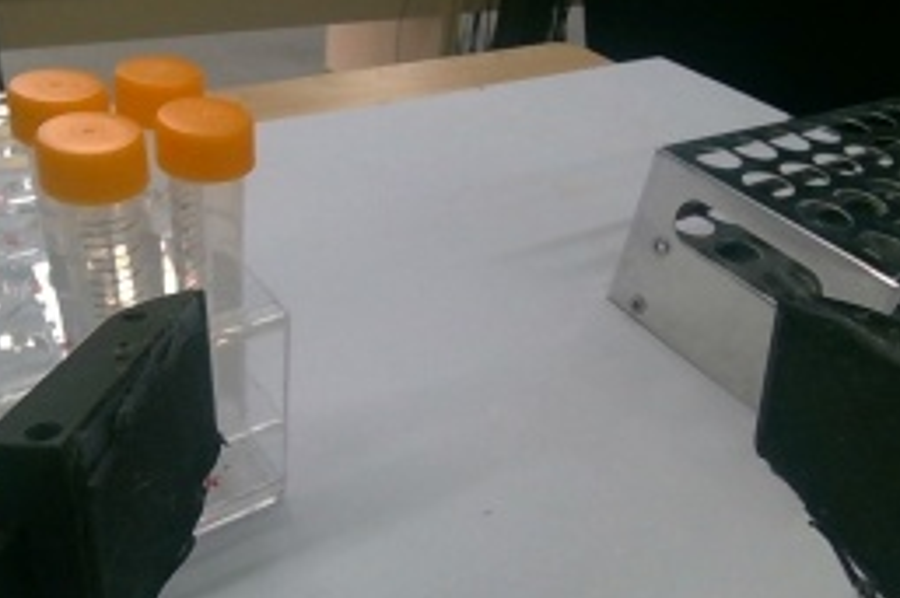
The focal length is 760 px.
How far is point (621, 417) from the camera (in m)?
0.278
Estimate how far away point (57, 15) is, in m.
1.382
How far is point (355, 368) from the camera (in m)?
0.281
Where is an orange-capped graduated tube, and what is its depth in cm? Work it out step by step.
Position in the image: (85, 141)
Endpoints: (48, 233), (149, 219)
Size in pixels = √((149 − 48)² + (233 − 219)²) = 102 px
Real size ≈ 2.0 cm
Depth = focal length × real size / size in pixels = 760 × 2.0 / 102 = 14.9 cm
